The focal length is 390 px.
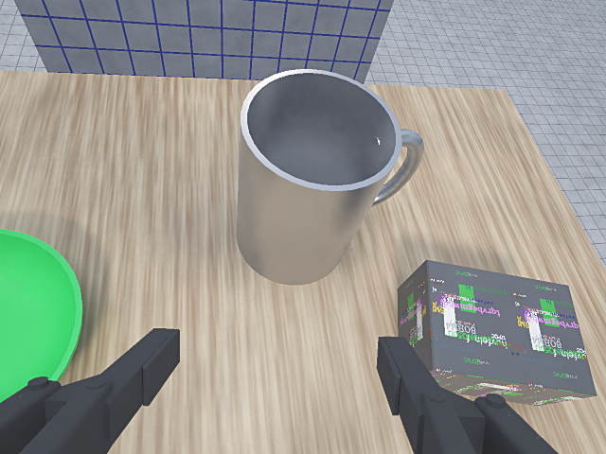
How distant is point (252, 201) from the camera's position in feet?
0.669

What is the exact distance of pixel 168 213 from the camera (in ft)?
0.906

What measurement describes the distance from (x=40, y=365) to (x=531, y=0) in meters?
2.870

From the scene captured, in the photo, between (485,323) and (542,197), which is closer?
(485,323)

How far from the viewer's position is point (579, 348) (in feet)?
0.723

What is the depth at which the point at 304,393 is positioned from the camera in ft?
0.758

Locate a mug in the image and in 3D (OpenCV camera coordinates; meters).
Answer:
(316, 148), at (0.009, -0.051, 0.259)

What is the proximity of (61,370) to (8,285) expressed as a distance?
7.7 cm

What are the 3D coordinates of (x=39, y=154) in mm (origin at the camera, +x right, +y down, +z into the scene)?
(-190, -52, 283)

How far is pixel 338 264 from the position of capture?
0.278 m

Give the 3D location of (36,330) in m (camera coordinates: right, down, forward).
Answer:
(-0.150, 0.058, 0.221)

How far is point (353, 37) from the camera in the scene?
73.4 centimetres

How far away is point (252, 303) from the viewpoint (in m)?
0.253

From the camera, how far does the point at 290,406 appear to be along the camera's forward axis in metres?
0.226

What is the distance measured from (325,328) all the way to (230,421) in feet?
0.254

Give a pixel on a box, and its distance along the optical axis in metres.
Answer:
[495, 334], 0.216 metres

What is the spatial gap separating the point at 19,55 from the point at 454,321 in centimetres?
175.8

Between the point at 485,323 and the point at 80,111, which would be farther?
the point at 80,111

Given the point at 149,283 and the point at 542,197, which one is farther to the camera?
the point at 542,197
